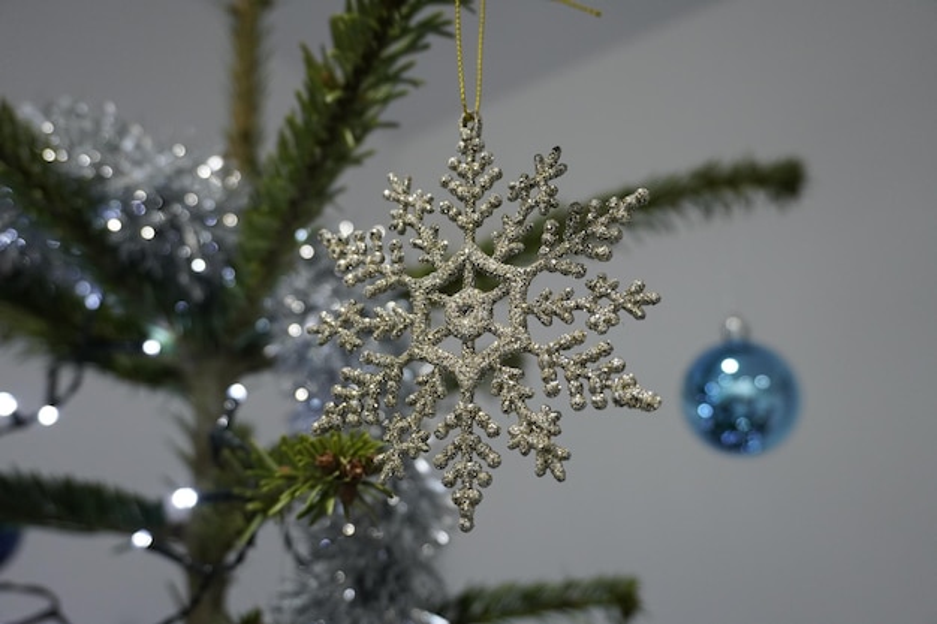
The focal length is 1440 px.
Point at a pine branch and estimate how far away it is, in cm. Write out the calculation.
Pixel: (698, 195)
Endpoints: (482, 246), (806, 171)
Size in the image = √((806 − 482)² + (246 − 171)²) = 333 px
Actual size ≈ 11.9 cm
Distance from the camera = focal length × actual size / size in the image = 1440 × 11.9 / 333 = 51.5 cm
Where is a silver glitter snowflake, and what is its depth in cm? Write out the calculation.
Pixel: (478, 320)
Endpoints: (388, 476), (559, 150)
Size in the image = √((559 − 388)² + (476 − 150)²) = 368 px
Actual size ≈ 10.1 cm
Distance from the camera = focal length × actual size / size in the image = 1440 × 10.1 / 368 = 39.5 cm
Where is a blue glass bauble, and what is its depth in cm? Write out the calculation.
Pixel: (741, 397)
Endpoints: (692, 364), (789, 431)
Size in the image = √((789 − 692)² + (431 − 364)²) = 118 px
Actual size ≈ 5.2 cm
Distance from the camera = focal length × actual size / size in the image = 1440 × 5.2 / 118 = 63.5 cm
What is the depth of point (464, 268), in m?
0.401
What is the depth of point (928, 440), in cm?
78.6
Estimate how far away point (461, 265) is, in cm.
40.1
